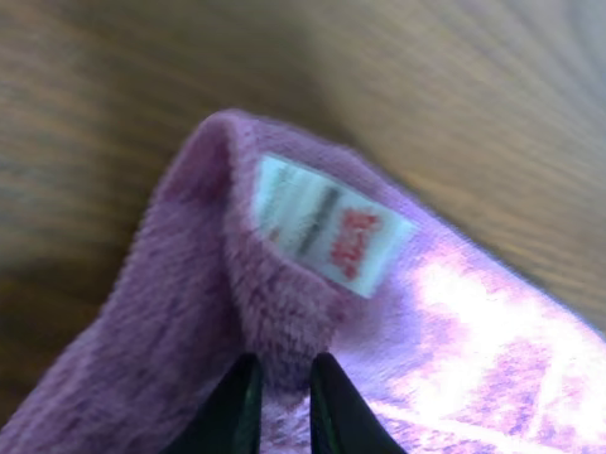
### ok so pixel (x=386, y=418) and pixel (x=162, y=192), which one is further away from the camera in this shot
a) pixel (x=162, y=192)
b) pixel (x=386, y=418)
b

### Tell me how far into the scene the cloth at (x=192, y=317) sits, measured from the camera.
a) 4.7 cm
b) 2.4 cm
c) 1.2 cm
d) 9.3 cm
d

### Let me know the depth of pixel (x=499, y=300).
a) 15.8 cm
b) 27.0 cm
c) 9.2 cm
a

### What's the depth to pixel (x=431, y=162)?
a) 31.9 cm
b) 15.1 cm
b

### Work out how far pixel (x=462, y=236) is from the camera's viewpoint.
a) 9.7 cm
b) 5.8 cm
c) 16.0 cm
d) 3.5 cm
c

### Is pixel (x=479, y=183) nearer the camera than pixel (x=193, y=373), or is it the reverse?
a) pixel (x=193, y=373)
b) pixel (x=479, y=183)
a

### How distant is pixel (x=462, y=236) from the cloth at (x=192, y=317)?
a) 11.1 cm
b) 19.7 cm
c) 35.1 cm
a

